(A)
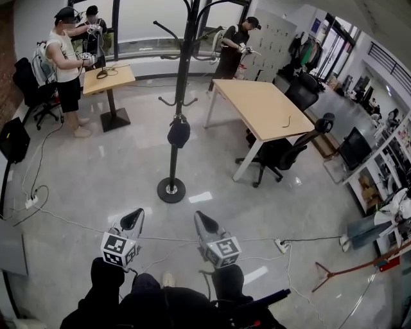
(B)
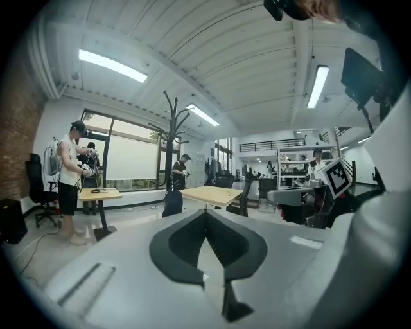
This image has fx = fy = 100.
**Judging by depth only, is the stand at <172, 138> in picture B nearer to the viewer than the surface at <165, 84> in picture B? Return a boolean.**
True

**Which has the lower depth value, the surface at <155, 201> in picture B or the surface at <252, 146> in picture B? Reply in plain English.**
The surface at <155, 201> in picture B, by the look of it.

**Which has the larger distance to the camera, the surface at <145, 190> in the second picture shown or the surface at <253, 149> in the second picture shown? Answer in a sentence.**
The surface at <253, 149> in the second picture shown is deeper.

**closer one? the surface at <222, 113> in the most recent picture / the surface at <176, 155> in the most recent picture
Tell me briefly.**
That's the surface at <222, 113> in the most recent picture.

